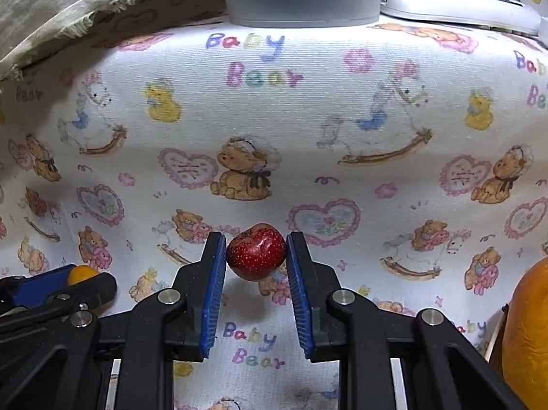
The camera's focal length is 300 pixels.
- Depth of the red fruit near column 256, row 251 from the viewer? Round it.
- The red fruit near column 256, row 251 sits about 11 centimetres away.
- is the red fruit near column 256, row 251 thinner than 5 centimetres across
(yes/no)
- Yes
